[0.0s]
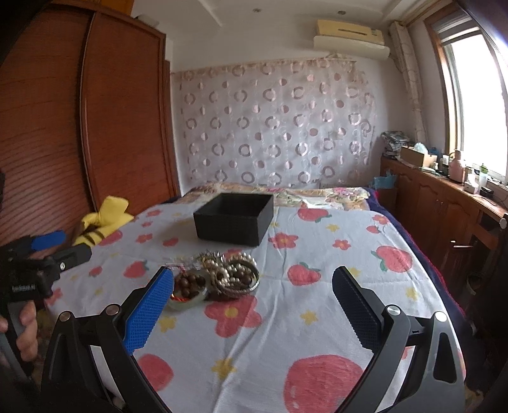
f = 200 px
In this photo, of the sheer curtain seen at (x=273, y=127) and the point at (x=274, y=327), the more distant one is the sheer curtain seen at (x=273, y=127).
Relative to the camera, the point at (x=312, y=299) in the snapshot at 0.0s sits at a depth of 224 millimetres.
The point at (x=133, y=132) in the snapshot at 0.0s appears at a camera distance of 968 millimetres.
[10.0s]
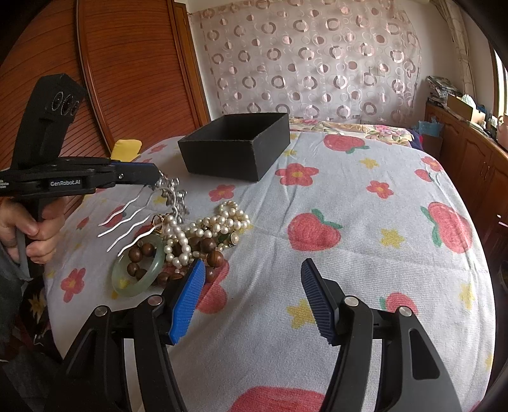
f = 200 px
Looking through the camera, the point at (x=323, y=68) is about 1431 millimetres away.
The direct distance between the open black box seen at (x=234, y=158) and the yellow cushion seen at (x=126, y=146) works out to 631 millimetres.
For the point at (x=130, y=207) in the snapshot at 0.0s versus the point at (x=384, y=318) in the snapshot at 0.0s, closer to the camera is the point at (x=384, y=318) in the snapshot at 0.0s.
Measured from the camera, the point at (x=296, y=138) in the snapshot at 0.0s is 2006 millimetres away.
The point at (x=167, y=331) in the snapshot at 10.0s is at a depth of 62 millimetres.
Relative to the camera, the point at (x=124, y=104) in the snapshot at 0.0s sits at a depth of 834 millimetres.
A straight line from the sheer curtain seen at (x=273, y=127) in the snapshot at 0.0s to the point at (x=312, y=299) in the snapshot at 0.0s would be 2074 millimetres long.
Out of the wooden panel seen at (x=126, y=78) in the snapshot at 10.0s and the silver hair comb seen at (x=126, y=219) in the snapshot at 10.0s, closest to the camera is the silver hair comb.
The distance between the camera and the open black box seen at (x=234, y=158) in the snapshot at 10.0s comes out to 232 millimetres.
